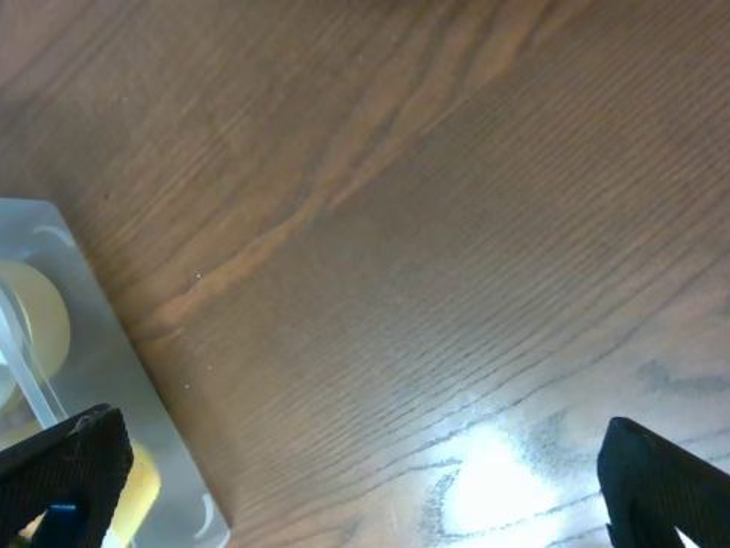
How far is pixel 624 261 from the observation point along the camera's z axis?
27.6cm

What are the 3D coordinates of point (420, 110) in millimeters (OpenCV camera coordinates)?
(33, -97, 291)

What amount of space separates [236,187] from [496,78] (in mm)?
176

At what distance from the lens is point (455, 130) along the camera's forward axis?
288mm

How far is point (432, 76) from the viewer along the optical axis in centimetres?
28.6

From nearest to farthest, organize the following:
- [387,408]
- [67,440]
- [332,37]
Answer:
1. [67,440]
2. [332,37]
3. [387,408]

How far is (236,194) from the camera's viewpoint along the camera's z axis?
330 mm

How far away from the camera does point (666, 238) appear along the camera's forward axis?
0.882 feet

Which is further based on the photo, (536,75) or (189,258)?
(189,258)

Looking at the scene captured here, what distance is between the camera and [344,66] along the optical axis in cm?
29.8

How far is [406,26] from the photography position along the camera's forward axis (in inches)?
11.24

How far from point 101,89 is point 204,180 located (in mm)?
103

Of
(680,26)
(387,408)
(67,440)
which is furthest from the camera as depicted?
(387,408)

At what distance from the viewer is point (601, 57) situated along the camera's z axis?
263mm

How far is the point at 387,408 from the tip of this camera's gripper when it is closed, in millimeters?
239

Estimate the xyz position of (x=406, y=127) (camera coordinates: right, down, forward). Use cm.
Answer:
(2.5, -8.8, 29.5)

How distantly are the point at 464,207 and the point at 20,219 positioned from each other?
31.6cm

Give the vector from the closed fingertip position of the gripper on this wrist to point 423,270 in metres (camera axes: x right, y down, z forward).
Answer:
(0.038, -0.037, 0.211)

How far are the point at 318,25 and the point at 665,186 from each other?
0.718 feet

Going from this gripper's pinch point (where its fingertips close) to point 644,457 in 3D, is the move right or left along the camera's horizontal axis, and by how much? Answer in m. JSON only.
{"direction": "right", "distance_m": 0.047}

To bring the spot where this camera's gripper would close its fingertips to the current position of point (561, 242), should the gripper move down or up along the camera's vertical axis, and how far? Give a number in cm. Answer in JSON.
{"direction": "up", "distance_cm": 5.2}

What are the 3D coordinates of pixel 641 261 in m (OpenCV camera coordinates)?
(0.153, -0.007, 0.274)

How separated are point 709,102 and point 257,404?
1.074ft

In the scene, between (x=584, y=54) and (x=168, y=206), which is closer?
(x=584, y=54)

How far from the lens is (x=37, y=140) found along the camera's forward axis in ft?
1.199

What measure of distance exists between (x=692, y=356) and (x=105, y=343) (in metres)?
0.386

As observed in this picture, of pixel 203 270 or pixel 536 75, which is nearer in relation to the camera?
pixel 536 75
